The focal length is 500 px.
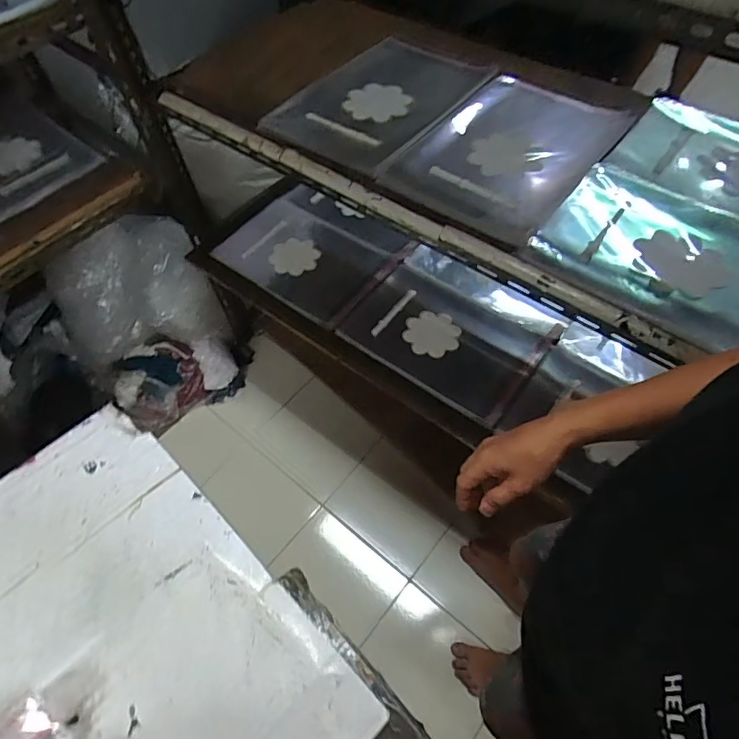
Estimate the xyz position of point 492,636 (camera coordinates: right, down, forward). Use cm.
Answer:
(29.5, 64.2, 120.9)

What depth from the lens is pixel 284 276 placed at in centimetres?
119.9

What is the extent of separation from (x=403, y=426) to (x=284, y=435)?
375 millimetres

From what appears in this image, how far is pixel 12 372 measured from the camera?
1.492 metres

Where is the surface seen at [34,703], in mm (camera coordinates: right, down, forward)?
(-302, 301, 454)

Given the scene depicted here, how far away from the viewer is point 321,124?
0.867 metres

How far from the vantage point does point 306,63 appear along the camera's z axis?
112.9cm

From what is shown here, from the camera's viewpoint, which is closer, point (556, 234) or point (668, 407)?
point (668, 407)

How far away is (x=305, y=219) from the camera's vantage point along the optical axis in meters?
1.308

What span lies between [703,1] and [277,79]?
97.4 cm

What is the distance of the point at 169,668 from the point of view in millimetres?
470

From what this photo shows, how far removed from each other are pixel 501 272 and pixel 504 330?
16.21 inches

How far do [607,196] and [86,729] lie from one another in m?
0.869

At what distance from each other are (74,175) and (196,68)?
0.353 metres

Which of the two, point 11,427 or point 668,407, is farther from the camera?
point 11,427

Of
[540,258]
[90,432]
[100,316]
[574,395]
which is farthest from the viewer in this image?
[100,316]

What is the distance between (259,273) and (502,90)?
63.5 cm

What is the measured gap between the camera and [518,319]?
1.099 meters

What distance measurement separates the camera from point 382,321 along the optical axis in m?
1.116

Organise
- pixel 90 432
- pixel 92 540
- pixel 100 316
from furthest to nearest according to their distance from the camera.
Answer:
pixel 100 316, pixel 90 432, pixel 92 540

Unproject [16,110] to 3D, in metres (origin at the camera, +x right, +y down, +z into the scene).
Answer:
(-0.837, -0.613, 1.192)

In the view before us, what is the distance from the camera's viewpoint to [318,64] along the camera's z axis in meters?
1.139
